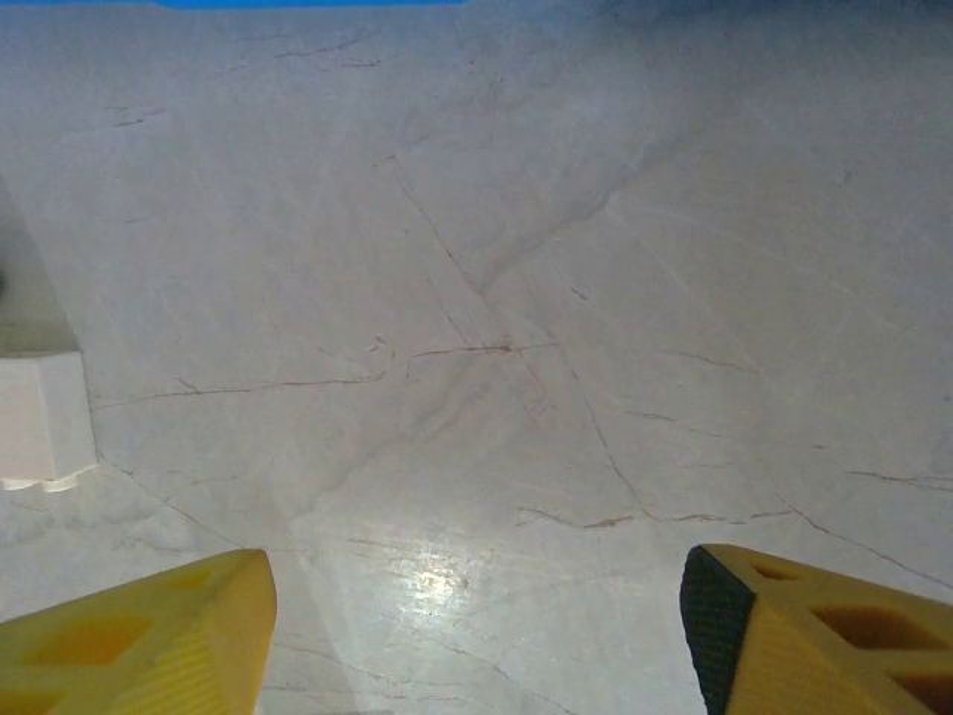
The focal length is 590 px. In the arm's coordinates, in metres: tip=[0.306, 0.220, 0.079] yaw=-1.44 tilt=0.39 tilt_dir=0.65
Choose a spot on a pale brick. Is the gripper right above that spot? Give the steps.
Pale brick: pixel (42, 417)
Going straight down, the gripper lands at: (527, 460)
Gap right in the image ~ -0.143 m
Gap up in the image ~ 0.011 m
Image right, in the arm's axes = (cos(yaw), sin(yaw)) = (cos(-1.44), sin(-1.44)) = (0.130, -0.991)
Image up, in the arm's axes = (-sin(yaw), cos(yaw)) = (0.991, 0.130)
Move = gap right * image right + gap up * image up = -0.143 * (0.130, -0.991) + 0.011 * (0.991, 0.130) = (-0.008, 0.143) m
Target = tip + move = (0.306, 0.220) + (-0.008, 0.143) = (0.298, 0.363) m
Length of the move = sqrt((-0.008)**2 + 0.143**2) = 0.143 m
Lined up (within 0.02 m)? 0.143 >= 0.02, so no
